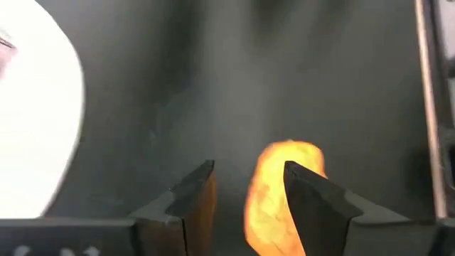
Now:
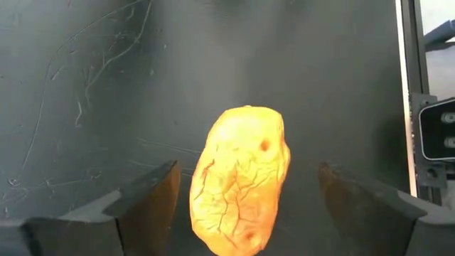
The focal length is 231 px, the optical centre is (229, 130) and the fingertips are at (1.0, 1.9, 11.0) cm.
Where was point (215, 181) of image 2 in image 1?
[269, 202]
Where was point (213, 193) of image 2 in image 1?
[266, 211]
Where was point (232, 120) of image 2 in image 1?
[279, 154]
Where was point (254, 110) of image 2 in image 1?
[297, 145]
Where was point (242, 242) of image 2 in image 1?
[289, 253]
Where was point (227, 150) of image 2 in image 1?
[277, 180]
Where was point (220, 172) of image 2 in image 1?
[272, 195]
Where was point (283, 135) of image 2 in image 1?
[323, 168]
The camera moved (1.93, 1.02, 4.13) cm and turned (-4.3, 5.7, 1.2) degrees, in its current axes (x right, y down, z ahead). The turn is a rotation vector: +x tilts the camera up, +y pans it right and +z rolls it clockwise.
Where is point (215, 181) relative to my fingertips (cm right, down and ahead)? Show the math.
Match in image 1: (269, 202)
Lens distortion: small
Without the rotation = (269, 202) rotated by (4.3, -5.7, -1.2) degrees = (246, 182)
Parallax in x = 246 - 215 = 31 px
Pixels from centre = 246 - 229 = 17 px
Depth = (focal length × move right - pixels from centre × move ahead) / parallax = (231 × 1.93 - 17 × 4.13) / 31 = (445.83 - 70.21) / 31 = 375.62 / 31 = 12.1 cm
Right of the camera = (x - centre x) × depth / focal length = (215 - 229) × 12.1 / 231 = -0.7 cm
Down from the camera = (y - centre y) × depth / focal length = (181 - 130) × 12.1 / 231 = 2.7 cm
From the fingertips = (right, down, depth) - fingertips = (-0.7, 2.7, 12.1) - (1.0, 1.9, 11.0) = (-1.7, 0.8, 1.1) cm
Would the fingertips close on that exact spot? maybe
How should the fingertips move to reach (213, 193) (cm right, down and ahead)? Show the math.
Match in image 1: (266, 211)
Lens distortion: small
Without the rotation = (266, 211) rotated by (4.3, -5.7, -1.2) degrees = (244, 191)
Parallax in x = 244 - 213 = 31 px
Pixels from centre = 244 - 229 = 15 px
Depth = (focal length × move right - pixels from centre × move ahead) / parallax = (231 × 1.93 - 15 × 4.13) / 31 = (445.83 - 61.95) / 31 = 383.88 / 31 = 12.4 cm
Right of the camera = (x - centre x) × depth / focal length = (213 - 229) × 12.4 / 231 = -0.9 cm
Down from the camera = (y - centre y) × depth / focal length = (193 - 130) × 12.4 / 231 = 3.4 cm
From the fingertips = (right, down, depth) - fingertips = (-0.9, 3.4, 12.4) - (1.0, 1.9, 11.0) = (-1.9, 1.5, 1.4) cm
Would the fingertips close on that exact spot? no
